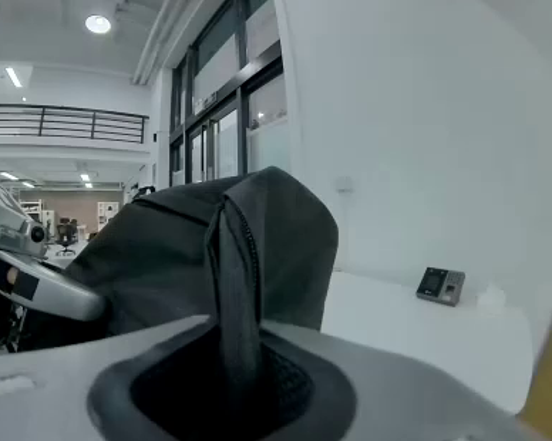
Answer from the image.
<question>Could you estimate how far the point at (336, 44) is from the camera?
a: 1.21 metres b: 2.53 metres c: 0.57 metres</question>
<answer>a: 1.21 metres</answer>
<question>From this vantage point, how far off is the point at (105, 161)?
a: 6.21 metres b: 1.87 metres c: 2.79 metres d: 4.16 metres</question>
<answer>d: 4.16 metres</answer>
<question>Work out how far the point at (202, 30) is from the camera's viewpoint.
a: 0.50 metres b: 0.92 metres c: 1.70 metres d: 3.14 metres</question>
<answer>d: 3.14 metres</answer>
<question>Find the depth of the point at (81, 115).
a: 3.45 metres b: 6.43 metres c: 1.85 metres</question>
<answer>a: 3.45 metres</answer>
